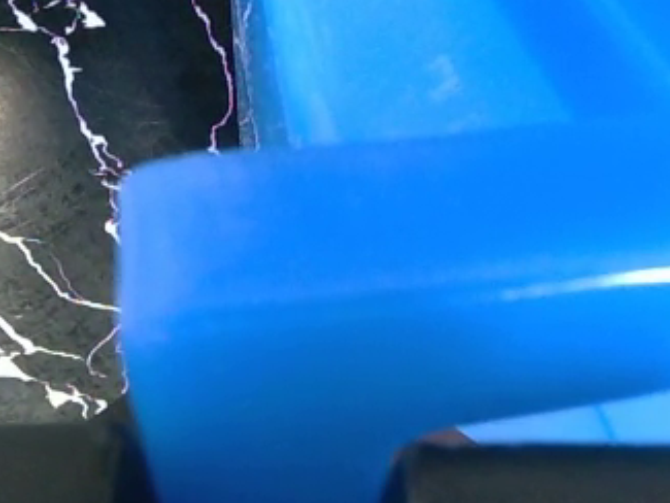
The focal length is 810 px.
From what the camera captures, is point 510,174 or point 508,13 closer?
point 510,174

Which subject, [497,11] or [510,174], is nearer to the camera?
[510,174]

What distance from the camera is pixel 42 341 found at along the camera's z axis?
217 mm

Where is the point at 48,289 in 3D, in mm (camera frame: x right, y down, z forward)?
(-75, 10, 208)

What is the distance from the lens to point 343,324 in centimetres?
4.7

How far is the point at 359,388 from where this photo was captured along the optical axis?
0.166ft

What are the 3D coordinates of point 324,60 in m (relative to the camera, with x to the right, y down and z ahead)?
(-0.001, -0.017, 0.071)

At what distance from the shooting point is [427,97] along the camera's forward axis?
0.068 m

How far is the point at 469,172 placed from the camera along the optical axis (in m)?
0.051

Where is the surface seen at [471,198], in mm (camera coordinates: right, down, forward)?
(8, -3, 50)

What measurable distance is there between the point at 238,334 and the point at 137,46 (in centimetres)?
15.0

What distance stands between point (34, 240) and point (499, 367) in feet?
0.558

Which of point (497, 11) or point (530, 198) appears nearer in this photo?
point (530, 198)

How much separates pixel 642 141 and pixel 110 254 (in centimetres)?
17.7

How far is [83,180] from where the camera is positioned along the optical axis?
19.4 centimetres

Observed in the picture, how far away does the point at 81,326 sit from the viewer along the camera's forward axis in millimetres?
220

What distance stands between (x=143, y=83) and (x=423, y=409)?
0.496ft

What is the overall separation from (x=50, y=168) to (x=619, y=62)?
6.08 inches

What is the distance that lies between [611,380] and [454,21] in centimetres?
3.7

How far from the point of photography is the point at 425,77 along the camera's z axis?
2.73 inches

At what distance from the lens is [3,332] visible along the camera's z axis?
210mm
